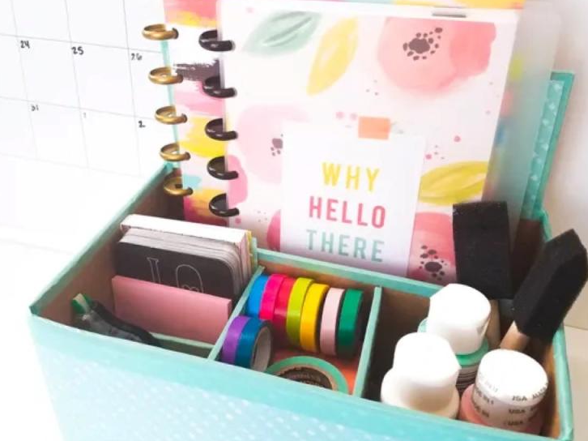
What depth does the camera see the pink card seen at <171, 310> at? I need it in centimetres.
about 56.5 centimetres

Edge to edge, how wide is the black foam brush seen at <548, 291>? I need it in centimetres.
about 2.5 centimetres

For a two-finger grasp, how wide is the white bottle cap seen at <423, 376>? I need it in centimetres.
about 3.8 centimetres

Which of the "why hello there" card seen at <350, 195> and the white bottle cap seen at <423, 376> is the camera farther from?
the "why hello there" card

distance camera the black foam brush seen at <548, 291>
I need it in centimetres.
about 46.5 centimetres

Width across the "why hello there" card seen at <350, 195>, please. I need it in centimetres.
about 9.1 centimetres

